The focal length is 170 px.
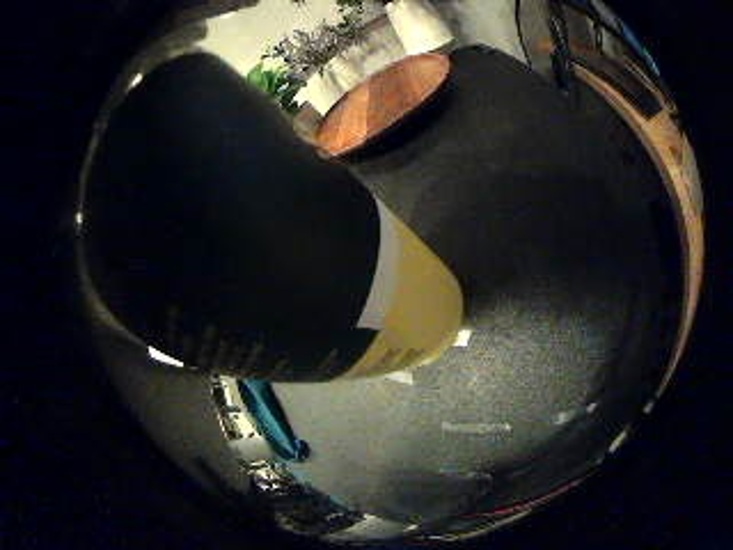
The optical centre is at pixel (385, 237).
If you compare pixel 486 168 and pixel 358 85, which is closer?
pixel 486 168

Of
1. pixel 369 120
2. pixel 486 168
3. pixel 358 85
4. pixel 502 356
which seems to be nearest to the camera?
pixel 502 356

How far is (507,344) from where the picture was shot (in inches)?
3.35

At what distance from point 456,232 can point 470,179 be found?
5.1 cm

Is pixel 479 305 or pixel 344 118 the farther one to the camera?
pixel 344 118

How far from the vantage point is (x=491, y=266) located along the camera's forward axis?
0.361 feet

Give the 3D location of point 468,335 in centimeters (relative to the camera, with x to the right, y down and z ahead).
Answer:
(5.4, 7.2, 10.1)

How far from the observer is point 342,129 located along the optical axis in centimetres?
23.7

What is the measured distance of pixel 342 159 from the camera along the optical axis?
0.270 m

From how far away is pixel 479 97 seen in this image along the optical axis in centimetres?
17.1

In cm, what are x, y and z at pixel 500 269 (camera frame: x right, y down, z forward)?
(7.7, 2.6, 10.6)

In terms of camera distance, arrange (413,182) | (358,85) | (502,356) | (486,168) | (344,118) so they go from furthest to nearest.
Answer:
1. (358,85)
2. (344,118)
3. (413,182)
4. (486,168)
5. (502,356)

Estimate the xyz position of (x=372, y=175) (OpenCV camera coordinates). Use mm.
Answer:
(-24, -72, 212)

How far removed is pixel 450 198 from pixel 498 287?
3.28 inches

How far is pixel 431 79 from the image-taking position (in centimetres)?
17.6

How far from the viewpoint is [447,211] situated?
143 mm

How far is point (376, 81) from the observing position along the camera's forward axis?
0.263 m

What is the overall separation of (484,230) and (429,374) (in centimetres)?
11.7

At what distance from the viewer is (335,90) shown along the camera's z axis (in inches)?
13.01

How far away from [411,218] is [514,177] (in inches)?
3.89

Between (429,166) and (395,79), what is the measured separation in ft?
0.656

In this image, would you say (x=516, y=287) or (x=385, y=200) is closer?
(x=516, y=287)

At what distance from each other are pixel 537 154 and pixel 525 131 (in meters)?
0.033
